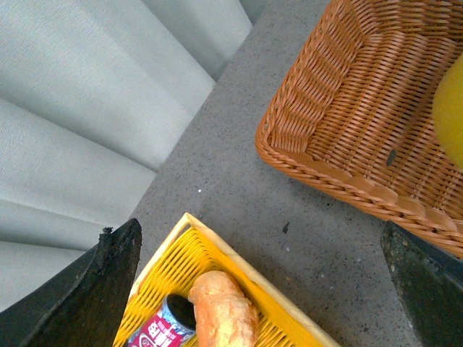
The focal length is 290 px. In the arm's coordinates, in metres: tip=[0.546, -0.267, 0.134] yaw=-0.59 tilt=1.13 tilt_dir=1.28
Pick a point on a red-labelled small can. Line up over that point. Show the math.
Red-labelled small can: at (171, 327)
Where the gripper would land: (361, 298)
Gap right in the image ≈ -0.167 m
Gap up in the image ≈ -0.023 m
Image right, in the arm's axes = (cos(yaw), sin(yaw)) = (cos(-0.59), sin(-0.59)) = (0.831, -0.556)
Image up, in the arm's axes = (-sin(yaw), cos(yaw)) = (0.556, 0.831)
Move = gap right * image right + gap up * image up = -0.167 * (0.831, -0.556) + (-0.023) * (0.556, 0.831) = (-0.152, 0.074) m
Goal = tip + move = (0.546, -0.267) + (-0.152, 0.074) = (0.394, -0.193) m
Length of the move = sqrt((-0.152)^2 + 0.074^2) = 0.169 m
Already lined up (within 0.02 m)? 0.169 >= 0.02, so no
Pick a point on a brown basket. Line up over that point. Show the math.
Brown basket: at (346, 126)
Where the gripper would land: (361, 298)
Gap right in the image ≈ 0.023 m, after correcting for the viewing angle (in raw pixels, the point is left of the landing spot)
Gap up in the image ≈ 0.167 m
Image right, in the arm's axes = (cos(yaw), sin(yaw)) = (cos(-0.59), sin(-0.59)) = (0.831, -0.556)
Image up, in the arm's axes = (-sin(yaw), cos(yaw)) = (0.556, 0.831)
Move = gap right * image right + gap up * image up = 0.023 * (0.831, -0.556) + 0.167 * (0.556, 0.831) = (0.112, 0.126) m
Goal = tip + move = (0.546, -0.267) + (0.112, 0.126) = (0.658, -0.141) m
Length of the move = sqrt(0.112^2 + 0.126^2) = 0.169 m
Already lined up (within 0.02 m)? 0.169 >= 0.02, so no
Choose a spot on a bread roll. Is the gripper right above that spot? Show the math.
Bread roll: at (227, 321)
Where the gripper would land: (361, 298)
Gap right in the image ≈ -0.102 m
Gap up in the image ≈ -0.019 m
Image right, in the arm's axes = (cos(yaw), sin(yaw)) = (cos(-0.59), sin(-0.59)) = (0.831, -0.556)
Image up, in the arm's axes = (-sin(yaw), cos(yaw)) = (0.556, 0.831)
Move = gap right * image right + gap up * image up = -0.102 * (0.831, -0.556) + (-0.019) * (0.556, 0.831) = (-0.095, 0.041) m
Goal = tip + move = (0.546, -0.267) + (-0.095, 0.041) = (0.451, -0.226) m
Length of the move = sqrt((-0.095)^2 + 0.041^2) = 0.103 m
Lined up (within 0.02 m)? 0.103 >= 0.02, so no
